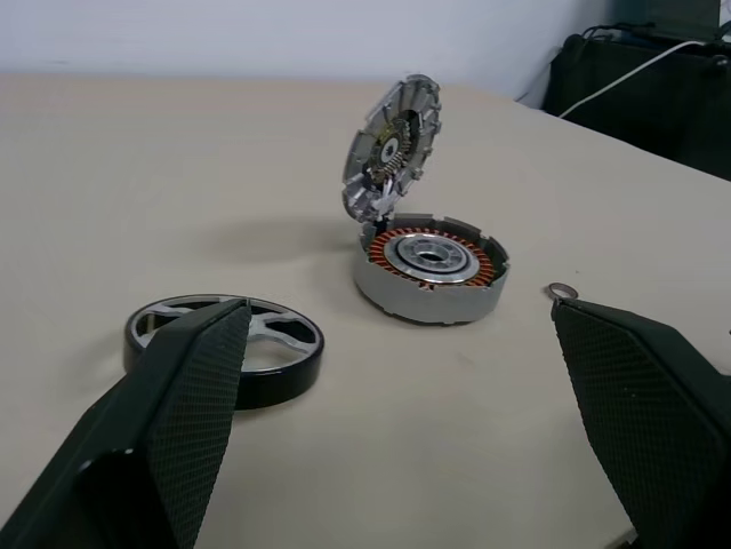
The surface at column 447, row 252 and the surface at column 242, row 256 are 13.2 cm apart.
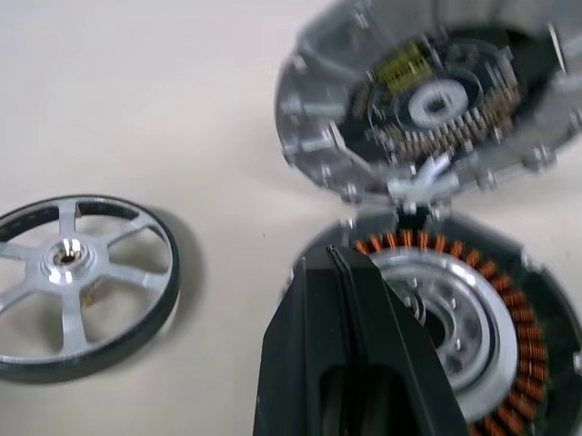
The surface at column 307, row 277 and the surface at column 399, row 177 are 7.0 cm apart.
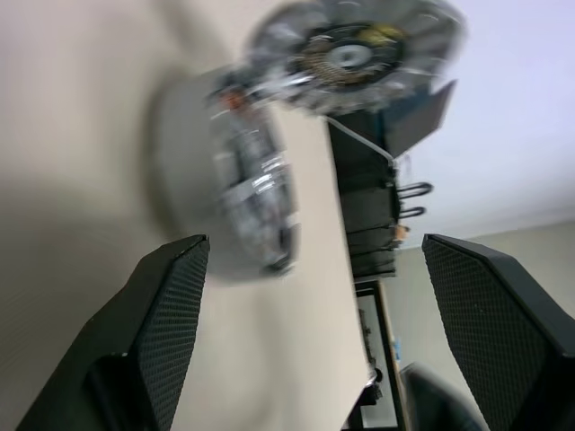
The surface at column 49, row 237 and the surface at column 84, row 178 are 2.2 cm apart.
